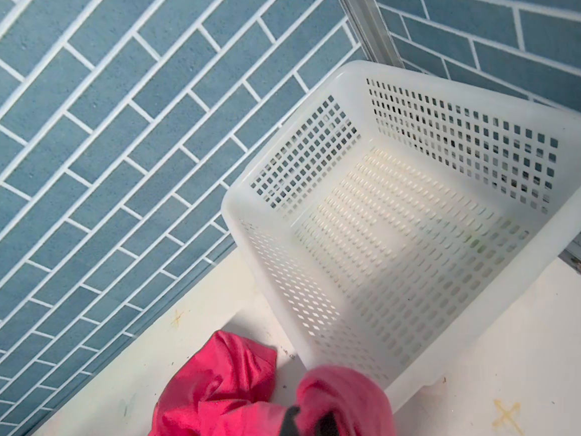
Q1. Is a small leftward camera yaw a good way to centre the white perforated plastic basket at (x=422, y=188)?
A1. no

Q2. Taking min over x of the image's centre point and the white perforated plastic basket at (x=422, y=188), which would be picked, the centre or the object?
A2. the centre

